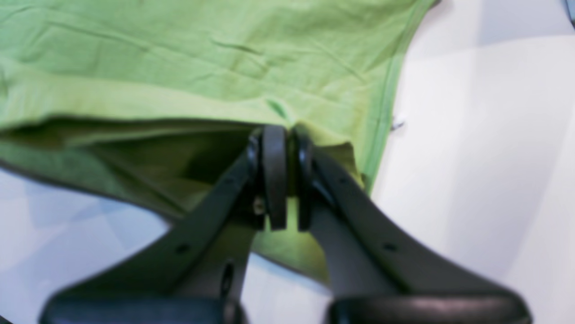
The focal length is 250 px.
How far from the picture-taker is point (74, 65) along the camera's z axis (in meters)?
0.172

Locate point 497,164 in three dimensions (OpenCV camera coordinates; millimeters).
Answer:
(169, 1, 198)

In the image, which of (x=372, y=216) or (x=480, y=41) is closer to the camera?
(x=372, y=216)

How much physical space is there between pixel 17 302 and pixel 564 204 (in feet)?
1.351

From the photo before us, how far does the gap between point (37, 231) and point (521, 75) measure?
38.4 cm

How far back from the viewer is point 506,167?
199mm

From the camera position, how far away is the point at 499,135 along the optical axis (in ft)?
0.658

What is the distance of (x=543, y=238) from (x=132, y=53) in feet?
1.155

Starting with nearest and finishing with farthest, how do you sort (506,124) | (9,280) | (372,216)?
(372,216) < (9,280) < (506,124)

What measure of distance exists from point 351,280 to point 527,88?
0.253 m

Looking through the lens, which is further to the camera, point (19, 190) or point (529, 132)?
point (529, 132)

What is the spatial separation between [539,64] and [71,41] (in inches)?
14.72

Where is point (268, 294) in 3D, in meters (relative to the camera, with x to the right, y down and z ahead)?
(-0.014, 0.091, 0.169)

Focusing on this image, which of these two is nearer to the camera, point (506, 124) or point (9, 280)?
point (9, 280)

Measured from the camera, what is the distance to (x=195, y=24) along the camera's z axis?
0.179m

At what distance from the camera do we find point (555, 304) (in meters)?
0.196

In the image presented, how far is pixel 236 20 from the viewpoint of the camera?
0.594 feet

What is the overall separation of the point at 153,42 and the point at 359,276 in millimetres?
198

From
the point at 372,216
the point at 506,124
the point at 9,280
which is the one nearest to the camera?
the point at 372,216

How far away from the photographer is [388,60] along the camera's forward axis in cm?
19.3

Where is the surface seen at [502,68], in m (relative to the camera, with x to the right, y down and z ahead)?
(0.182, -0.080, 0.206)

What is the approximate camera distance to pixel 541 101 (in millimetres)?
209

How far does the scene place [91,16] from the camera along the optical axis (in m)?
0.170
